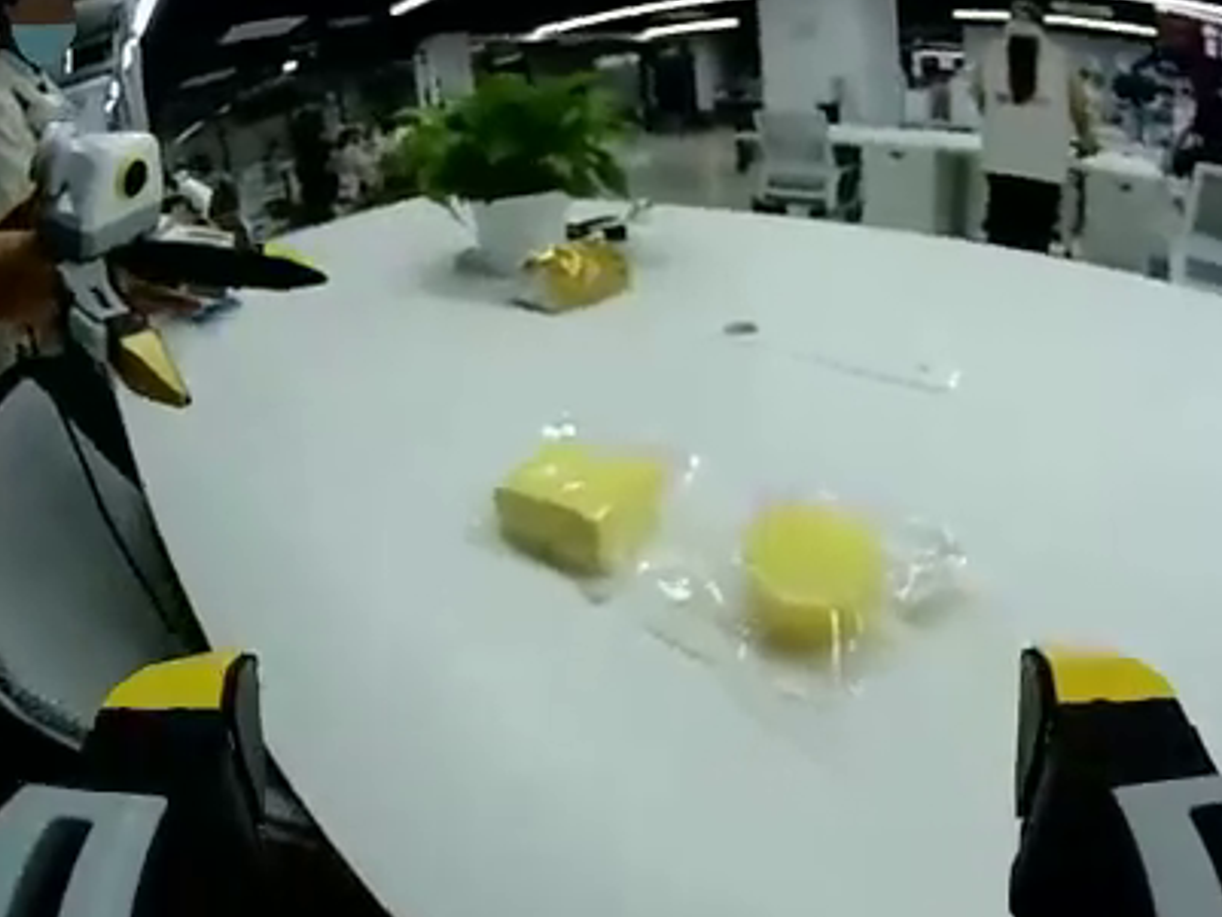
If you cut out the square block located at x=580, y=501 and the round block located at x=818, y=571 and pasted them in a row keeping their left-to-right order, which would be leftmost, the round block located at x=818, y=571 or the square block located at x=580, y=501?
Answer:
the square block
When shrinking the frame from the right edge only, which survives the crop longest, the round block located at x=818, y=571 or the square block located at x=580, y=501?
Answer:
the square block
